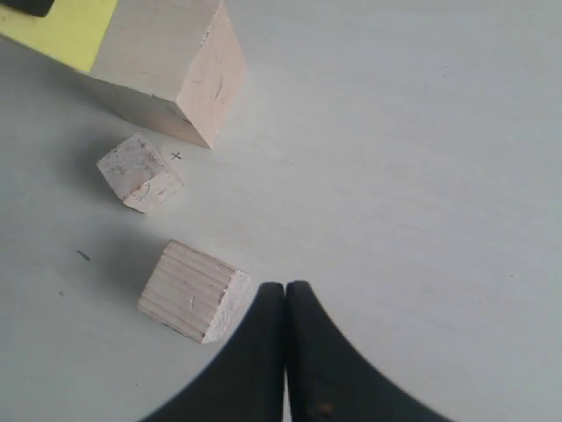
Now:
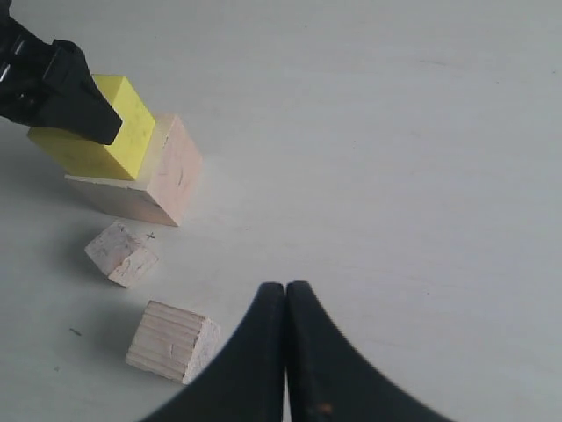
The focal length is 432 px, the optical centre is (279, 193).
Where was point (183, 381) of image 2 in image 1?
[203, 341]
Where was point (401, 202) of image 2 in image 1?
[496, 155]
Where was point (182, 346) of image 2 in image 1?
[204, 301]
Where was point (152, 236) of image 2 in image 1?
[178, 156]
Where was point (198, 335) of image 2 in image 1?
[224, 290]
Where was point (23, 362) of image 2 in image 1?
[23, 281]
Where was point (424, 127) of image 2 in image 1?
[541, 58]
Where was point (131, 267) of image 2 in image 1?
[151, 192]
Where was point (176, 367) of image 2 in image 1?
[196, 323]
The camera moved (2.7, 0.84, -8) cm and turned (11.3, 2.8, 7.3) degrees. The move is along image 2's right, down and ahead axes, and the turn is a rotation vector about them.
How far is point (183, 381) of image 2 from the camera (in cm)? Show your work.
In image 1: (203, 341)
Lens distortion: small
Corrected for the turn = (203, 341) rotated by (-11.3, -2.8, -7.3) degrees = (200, 458)
Parallax in y = 458 - 381 = 77 px
Pixels from centre = 458 - 193 = 265 px
Depth = (focal length · move down - pixels from centre · move ahead) / parallax = (432 · 0.84 - 265 · (-8)) / 77 = (362.88 - (-2120)) / 77 = 2482.88 / 77 = 32.2 cm
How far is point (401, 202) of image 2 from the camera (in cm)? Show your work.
In image 1: (496, 155)
Lens distortion: small
Corrected for the turn = (496, 155) rotated by (-11.3, -2.8, -7.3) degrees = (468, 215)
Parallax in x = 468 - 401 = 67 px
Pixels from centre = 468 - 279 = 189 px
Depth = (focal length · move right - pixels from centre · move ahead) / parallax = (432 · 2.7 - 189 · (-8)) / 67 = (1166.4 - (-1512)) / 67 = 2678.4 / 67 = 40.0 cm
